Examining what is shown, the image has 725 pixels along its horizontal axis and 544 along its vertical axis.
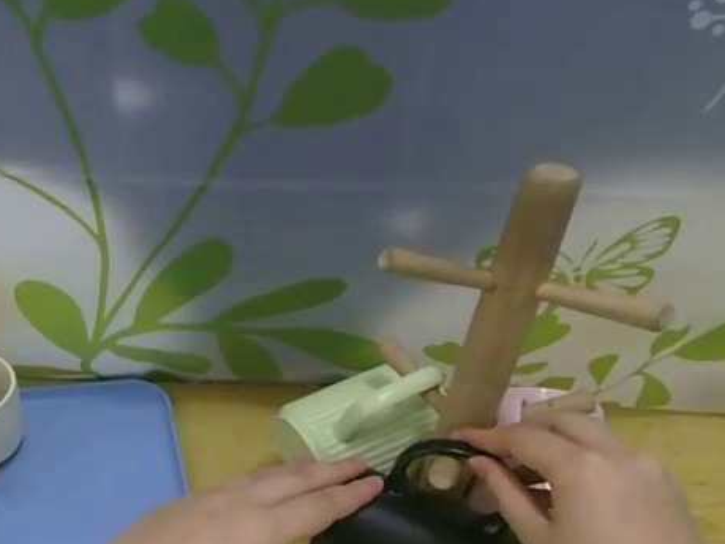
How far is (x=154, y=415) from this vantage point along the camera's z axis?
1.992 ft

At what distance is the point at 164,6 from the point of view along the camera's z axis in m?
0.404

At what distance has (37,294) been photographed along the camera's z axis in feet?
1.730

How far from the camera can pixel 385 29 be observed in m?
0.426

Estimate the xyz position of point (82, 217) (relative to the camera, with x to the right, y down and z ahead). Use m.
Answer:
(-0.175, -0.039, 0.485)

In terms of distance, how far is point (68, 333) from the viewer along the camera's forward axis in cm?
55.6

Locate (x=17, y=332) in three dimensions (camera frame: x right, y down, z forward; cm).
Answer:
(-25.7, 5.0, 56.3)

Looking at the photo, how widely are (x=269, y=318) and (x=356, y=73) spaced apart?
20.4 centimetres

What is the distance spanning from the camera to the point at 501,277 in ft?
1.336

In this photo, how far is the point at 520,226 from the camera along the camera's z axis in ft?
1.294

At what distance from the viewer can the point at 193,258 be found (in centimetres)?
51.9

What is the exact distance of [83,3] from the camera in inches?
15.78

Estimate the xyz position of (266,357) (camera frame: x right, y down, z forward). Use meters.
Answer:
(-0.070, 0.071, 0.594)
